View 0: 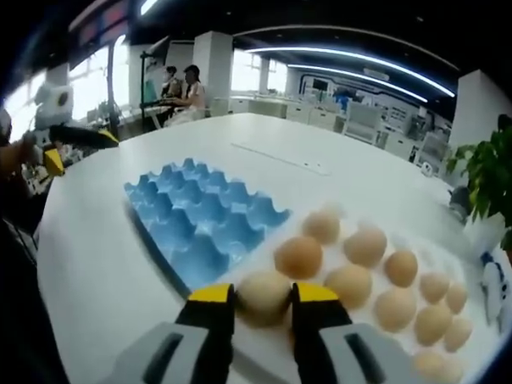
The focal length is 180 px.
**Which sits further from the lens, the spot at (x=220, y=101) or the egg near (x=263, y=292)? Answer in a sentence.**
Of the egg near (x=263, y=292) and the spot at (x=220, y=101), the more distant from the viewpoint is the spot at (x=220, y=101).

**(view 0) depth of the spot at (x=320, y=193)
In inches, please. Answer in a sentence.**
The range from the camera to the spot at (x=320, y=193) is 11.6 inches.

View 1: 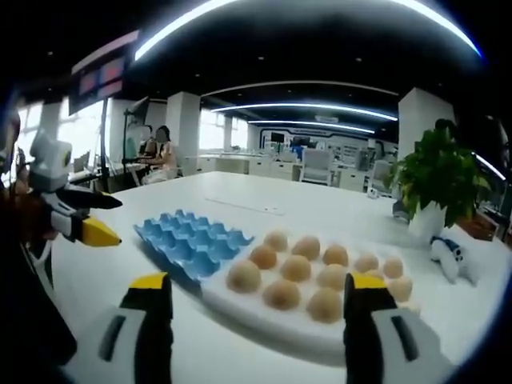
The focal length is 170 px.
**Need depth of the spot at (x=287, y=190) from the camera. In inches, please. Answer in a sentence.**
Seen from the camera, the spot at (x=287, y=190) lies at a depth of 31.3 inches.

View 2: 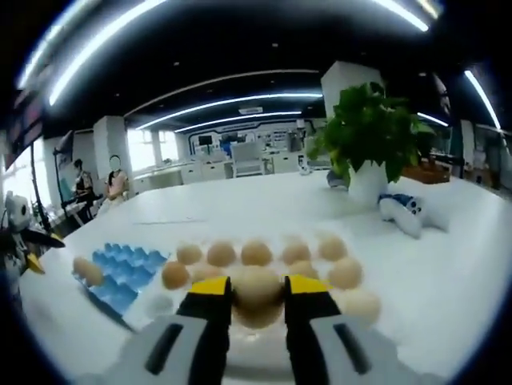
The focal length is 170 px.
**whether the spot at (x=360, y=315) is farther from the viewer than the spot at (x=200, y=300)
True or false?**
True.

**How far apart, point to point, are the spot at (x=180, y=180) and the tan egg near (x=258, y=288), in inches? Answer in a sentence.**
From the spot at (x=180, y=180) to the tan egg near (x=258, y=288) it is 137.8 inches.

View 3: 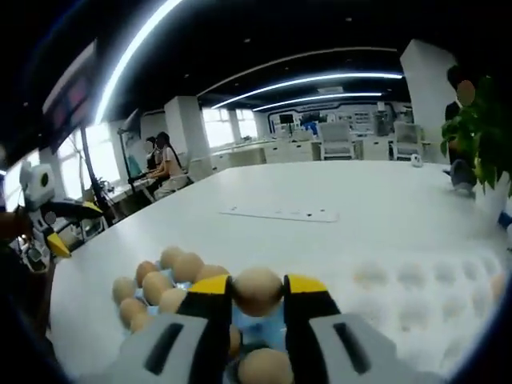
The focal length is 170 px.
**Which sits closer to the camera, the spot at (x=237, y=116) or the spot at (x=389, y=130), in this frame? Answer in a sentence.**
Out of the spot at (x=237, y=116) and the spot at (x=389, y=130), closest to the camera is the spot at (x=389, y=130).

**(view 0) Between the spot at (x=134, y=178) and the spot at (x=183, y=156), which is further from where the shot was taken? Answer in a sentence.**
Comparing the spot at (x=134, y=178) and the spot at (x=183, y=156), the more distant object is the spot at (x=183, y=156).

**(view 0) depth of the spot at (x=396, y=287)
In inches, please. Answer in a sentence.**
Measured from the camera, the spot at (x=396, y=287) is 4.0 inches away.

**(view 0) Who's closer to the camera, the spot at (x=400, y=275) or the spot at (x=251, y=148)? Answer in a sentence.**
Depth-wise, of the spot at (x=400, y=275) and the spot at (x=251, y=148), the nearer is the spot at (x=400, y=275).

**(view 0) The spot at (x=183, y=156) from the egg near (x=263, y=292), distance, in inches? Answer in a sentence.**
The egg near (x=263, y=292) lies at a distance from the spot at (x=183, y=156) of about 15.4 inches.

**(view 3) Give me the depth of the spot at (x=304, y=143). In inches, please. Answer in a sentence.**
Along the camera's viewing axis, the spot at (x=304, y=143) is 88.3 inches out.

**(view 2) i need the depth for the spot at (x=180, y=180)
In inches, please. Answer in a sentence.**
The range from the camera to the spot at (x=180, y=180) is 125.4 inches.

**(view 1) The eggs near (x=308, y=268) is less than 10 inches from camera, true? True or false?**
True.

